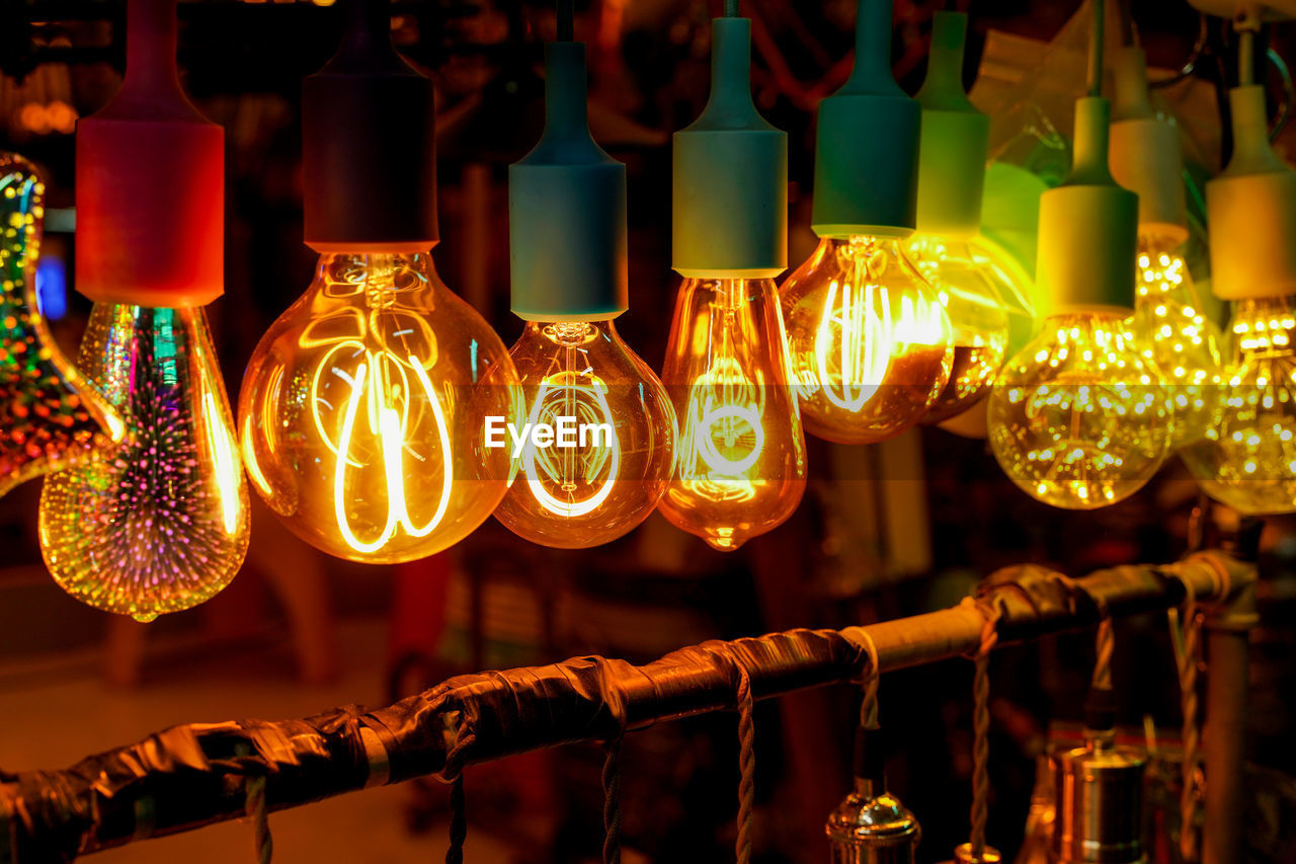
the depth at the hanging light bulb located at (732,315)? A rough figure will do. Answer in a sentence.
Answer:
Relative to the camera, the hanging light bulb located at (732,315) sits at a depth of 81 centimetres.
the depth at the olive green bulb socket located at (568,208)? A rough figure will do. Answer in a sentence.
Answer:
Relative to the camera, the olive green bulb socket located at (568,208) sits at a depth of 73 centimetres.
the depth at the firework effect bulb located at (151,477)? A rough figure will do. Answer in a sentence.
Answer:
Relative to the camera, the firework effect bulb located at (151,477) sits at a depth of 70 centimetres.
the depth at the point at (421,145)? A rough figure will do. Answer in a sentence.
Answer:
Relative to the camera, the point at (421,145) sits at a depth of 70 centimetres.
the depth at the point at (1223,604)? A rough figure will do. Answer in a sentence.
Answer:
Relative to the camera, the point at (1223,604) sits at a depth of 113 centimetres.
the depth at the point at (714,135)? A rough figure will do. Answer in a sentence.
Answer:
Relative to the camera, the point at (714,135) sits at a depth of 76 centimetres.
